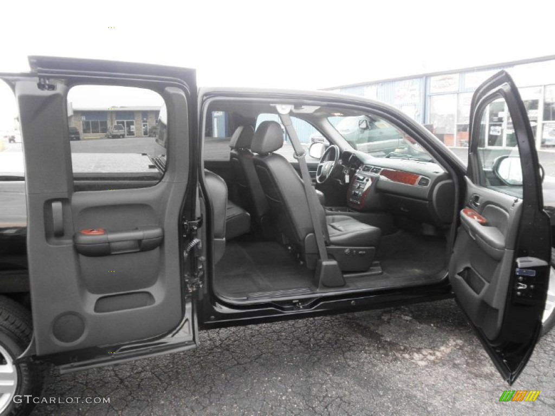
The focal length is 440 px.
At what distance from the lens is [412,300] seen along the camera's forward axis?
2.85m

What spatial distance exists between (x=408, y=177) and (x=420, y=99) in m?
16.7

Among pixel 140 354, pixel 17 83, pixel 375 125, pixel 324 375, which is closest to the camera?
pixel 17 83

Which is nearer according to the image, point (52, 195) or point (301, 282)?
point (52, 195)

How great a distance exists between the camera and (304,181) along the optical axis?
276 cm

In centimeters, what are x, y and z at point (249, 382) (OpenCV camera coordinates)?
(-16, 98, 248)

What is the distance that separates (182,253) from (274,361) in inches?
39.9

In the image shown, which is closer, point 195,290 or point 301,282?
point 195,290

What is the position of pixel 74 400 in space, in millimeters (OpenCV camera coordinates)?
(-1062, 1006, 2314)

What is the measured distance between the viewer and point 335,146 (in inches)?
167

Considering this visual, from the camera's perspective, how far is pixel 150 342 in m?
2.13

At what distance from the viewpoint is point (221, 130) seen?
363 cm

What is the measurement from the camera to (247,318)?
2.50 metres

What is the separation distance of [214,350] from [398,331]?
1255mm

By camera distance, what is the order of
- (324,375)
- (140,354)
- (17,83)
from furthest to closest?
(324,375), (140,354), (17,83)

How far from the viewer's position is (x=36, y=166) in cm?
175

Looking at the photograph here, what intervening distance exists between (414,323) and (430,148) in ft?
4.10

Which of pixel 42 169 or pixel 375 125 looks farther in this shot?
pixel 375 125

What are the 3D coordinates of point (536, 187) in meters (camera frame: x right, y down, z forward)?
(1.18, -0.10, 2.02)

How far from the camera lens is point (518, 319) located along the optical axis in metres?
2.15

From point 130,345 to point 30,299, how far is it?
1.63 feet

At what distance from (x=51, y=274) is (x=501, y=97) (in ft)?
7.58

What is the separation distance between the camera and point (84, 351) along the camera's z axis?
78.2 inches
